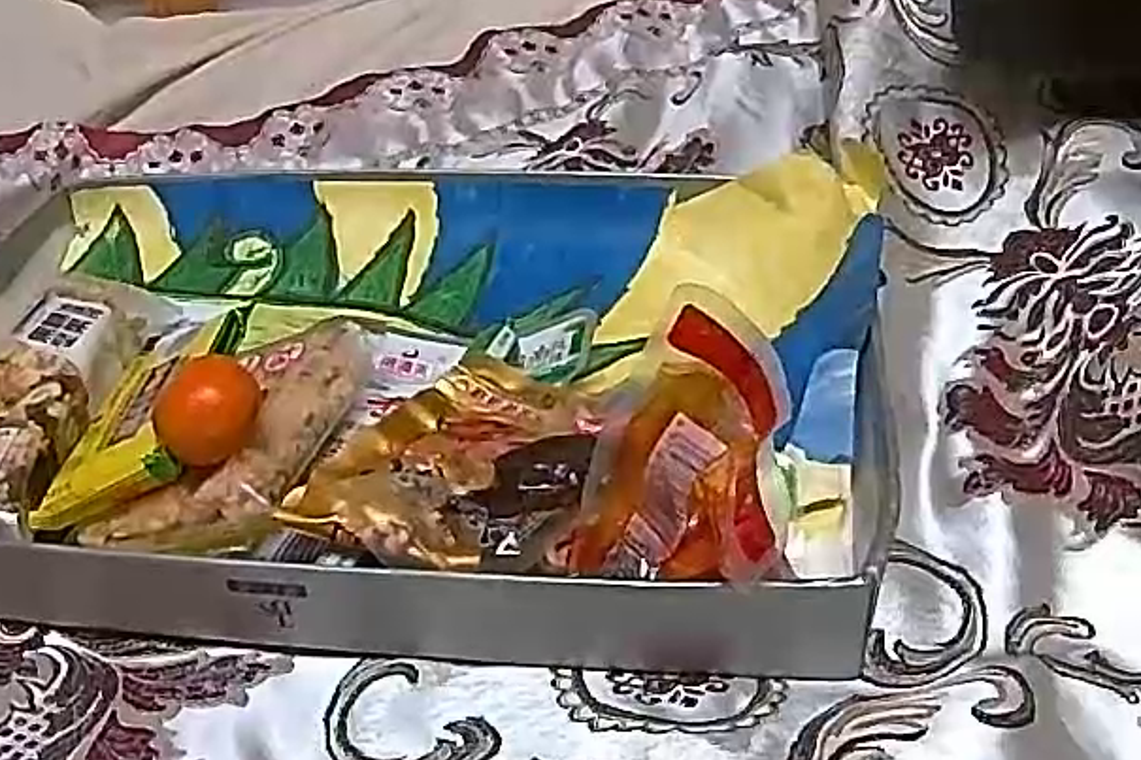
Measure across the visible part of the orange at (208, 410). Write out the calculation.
Actual size ≈ 3.5 cm
Edges: (170, 454), (246, 368)
Apparent size = √((246 − 170)² + (454 − 368)²) = 115 px
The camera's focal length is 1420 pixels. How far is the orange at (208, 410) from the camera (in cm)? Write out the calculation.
Distance from the camera = focal length × actual size ÷ apparent size = 1420 × 3.5 ÷ 115 = 43.2 cm
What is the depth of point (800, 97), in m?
0.674
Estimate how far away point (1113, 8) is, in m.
0.530
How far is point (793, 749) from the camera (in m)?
0.337
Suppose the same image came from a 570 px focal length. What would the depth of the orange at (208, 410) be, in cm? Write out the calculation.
Distance from the camera = focal length × actual size ÷ apparent size = 570 × 3.5 ÷ 115 = 17.3 cm
